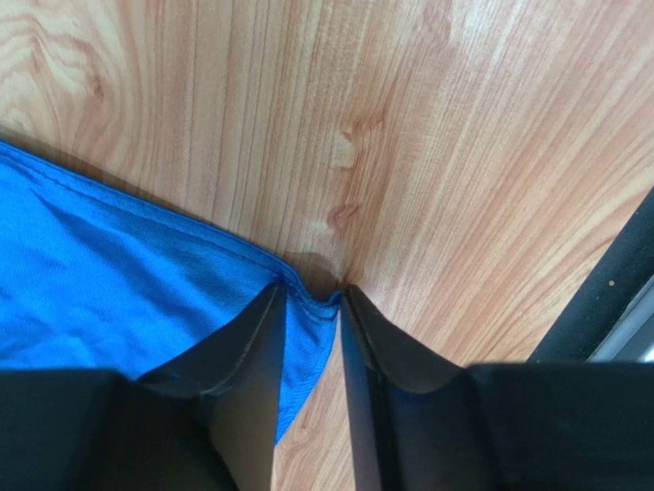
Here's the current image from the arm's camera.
3D dist the spot at pixel <179, 132> to the napkin at <39, 276>: 0.076 meters
the napkin at <39, 276> distance to camera: 0.147 meters
the spot at pixel <420, 339> observed depth: 0.163 meters
d(the spot at pixel <499, 271>, the spot at pixel <420, 339>): 0.039 meters
Distance (the spot at pixel <468, 247>, the spot at pixel <253, 242>): 0.069 meters
the spot at pixel <499, 271> observed depth: 0.146 meters
the spot at pixel <577, 66> distance from the spot at pixel <490, 233>: 0.051 meters
deeper object, the spot at pixel <577, 66> vs the spot at pixel <490, 233>: the spot at pixel <490, 233>
